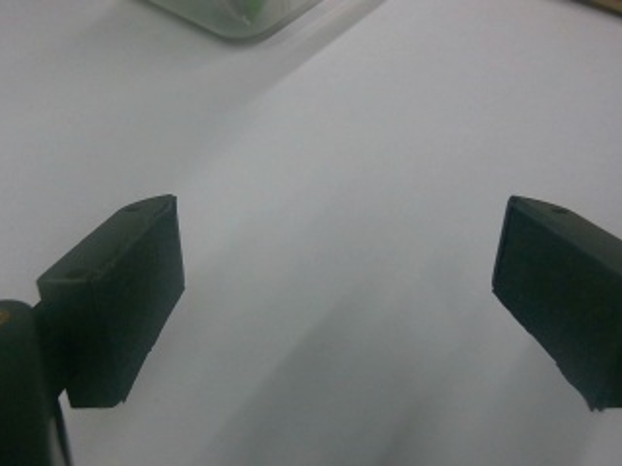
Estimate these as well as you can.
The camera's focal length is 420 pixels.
> Along the viewing direction, how far away is the spot at pixel (x=323, y=80) in inches? Just the number.
8.0
> Find the distance between the spot at pixel (x=241, y=397) and the camera. Measure in inches. Just the number.
4.8
> How far into the scene is the spot at pixel (x=477, y=109), counting from the camera in inches? Just the number.
7.1
> Depth reading at the spot at pixel (x=226, y=327) in inches? Just the number.
5.3
> I need the actual distance from the spot at pixel (x=451, y=154) to the spot at pixel (x=241, y=397), not the on-screen one. Measure in inches. Just the number.
4.7
> Need depth of the spot at pixel (x=249, y=76) from the camera. Measure in inches. Just the number.
8.3
> Not the pixel distance, the real one: how far is the spot at pixel (x=477, y=109) from the spot at pixel (x=226, y=327) in inches? Just the number.
5.4
